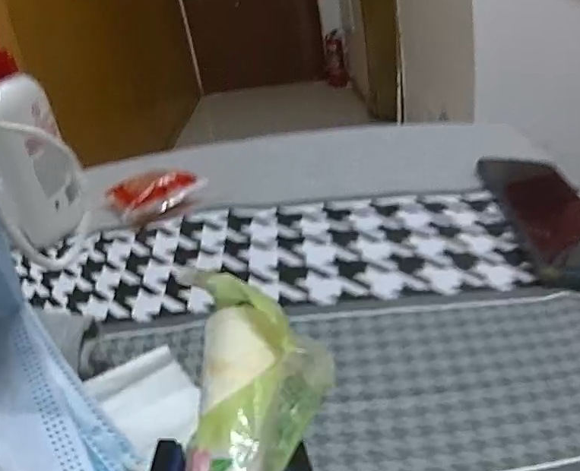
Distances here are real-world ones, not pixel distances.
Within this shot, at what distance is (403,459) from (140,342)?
0.504 ft

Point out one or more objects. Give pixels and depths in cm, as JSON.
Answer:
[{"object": "dark phone", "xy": [555, 229], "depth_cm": 28.0}, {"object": "green tissue packet", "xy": [251, 423], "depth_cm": 9.4}]

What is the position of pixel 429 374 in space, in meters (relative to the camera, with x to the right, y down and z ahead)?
(0.066, 0.062, 0.205)

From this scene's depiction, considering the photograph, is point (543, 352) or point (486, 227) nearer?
point (543, 352)

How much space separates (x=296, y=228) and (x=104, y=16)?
2004 millimetres

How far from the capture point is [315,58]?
3631 millimetres

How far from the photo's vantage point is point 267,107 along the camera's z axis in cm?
319.6

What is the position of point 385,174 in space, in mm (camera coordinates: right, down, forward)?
(80, -53, 387)

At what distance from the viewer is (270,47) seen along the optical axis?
11.727 ft

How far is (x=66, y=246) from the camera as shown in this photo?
353mm

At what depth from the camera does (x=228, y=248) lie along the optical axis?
0.313 meters

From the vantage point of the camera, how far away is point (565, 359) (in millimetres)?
202

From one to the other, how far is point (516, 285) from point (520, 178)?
0.127 meters

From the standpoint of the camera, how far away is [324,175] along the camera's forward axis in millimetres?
394

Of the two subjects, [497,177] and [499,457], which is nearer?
[499,457]

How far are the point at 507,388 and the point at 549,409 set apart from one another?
2.4cm

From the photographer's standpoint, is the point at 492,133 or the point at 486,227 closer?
the point at 486,227

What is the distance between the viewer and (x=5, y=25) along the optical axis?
1.116m
